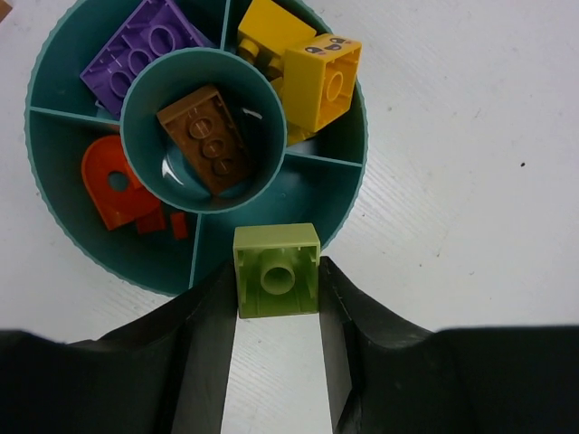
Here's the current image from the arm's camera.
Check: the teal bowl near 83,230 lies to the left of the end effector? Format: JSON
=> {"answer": true}
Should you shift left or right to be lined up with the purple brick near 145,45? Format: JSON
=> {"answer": "left"}
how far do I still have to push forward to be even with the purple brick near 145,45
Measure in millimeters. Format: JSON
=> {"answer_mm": 86}
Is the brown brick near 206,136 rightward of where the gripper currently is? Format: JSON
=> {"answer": false}
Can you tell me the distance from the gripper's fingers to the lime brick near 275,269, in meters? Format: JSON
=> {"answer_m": 0.006}
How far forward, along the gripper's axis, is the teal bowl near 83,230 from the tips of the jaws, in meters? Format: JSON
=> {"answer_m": 0.021}
